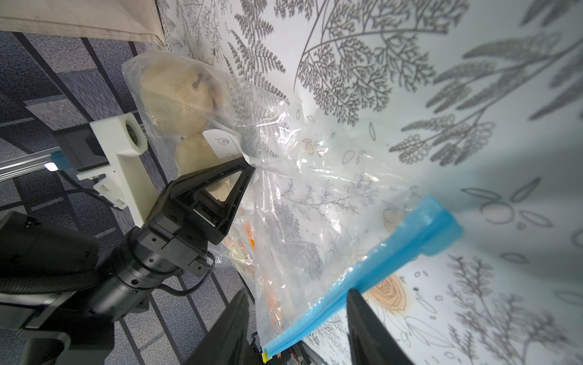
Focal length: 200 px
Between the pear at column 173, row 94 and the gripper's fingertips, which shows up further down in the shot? In the shot, the gripper's fingertips appear further down.
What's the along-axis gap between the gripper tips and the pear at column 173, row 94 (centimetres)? I'd say 16.6 cm.
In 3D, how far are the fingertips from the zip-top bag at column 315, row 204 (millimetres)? It measures 75 mm.
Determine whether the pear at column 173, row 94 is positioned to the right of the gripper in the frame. No
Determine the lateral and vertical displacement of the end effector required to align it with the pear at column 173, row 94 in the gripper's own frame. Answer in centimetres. Shift 12.9 cm left and 7.0 cm up.
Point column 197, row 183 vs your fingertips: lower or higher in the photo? Point column 197, row 183 is higher in the photo.
